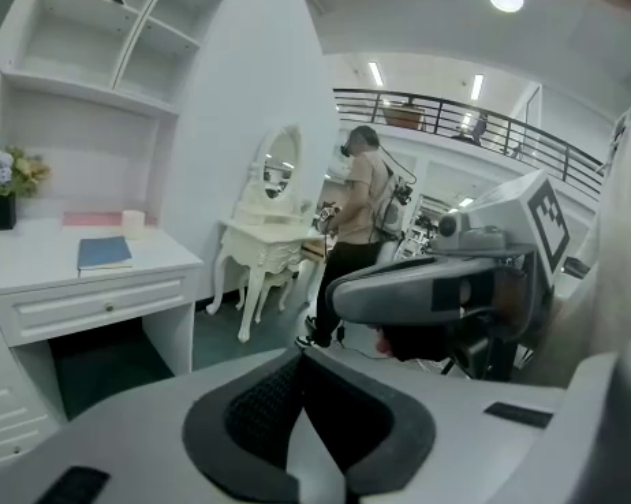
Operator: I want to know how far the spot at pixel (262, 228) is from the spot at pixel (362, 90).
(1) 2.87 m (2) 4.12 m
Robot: (2)
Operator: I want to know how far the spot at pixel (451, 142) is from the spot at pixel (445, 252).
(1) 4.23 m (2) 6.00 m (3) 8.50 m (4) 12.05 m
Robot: (1)
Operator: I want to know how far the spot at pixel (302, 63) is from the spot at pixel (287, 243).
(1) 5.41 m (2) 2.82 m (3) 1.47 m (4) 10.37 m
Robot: (3)
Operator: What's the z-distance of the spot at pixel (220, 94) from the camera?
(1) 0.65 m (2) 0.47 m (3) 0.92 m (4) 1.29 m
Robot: (3)
